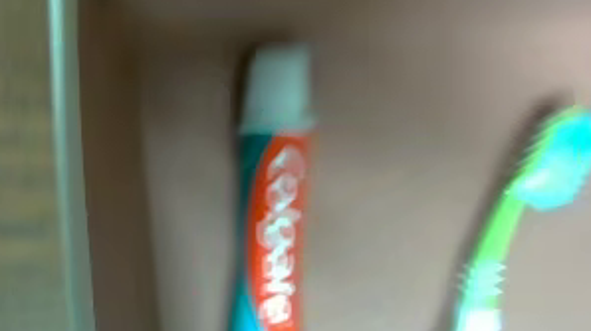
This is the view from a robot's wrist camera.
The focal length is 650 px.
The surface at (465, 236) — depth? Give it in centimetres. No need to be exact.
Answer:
20
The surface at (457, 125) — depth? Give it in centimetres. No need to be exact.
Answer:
21
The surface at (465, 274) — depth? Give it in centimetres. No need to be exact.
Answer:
20
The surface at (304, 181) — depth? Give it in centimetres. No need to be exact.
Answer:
19
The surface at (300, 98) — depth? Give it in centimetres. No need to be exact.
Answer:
19
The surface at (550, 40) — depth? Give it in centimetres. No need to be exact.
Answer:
21
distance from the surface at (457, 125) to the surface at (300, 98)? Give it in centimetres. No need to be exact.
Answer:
6
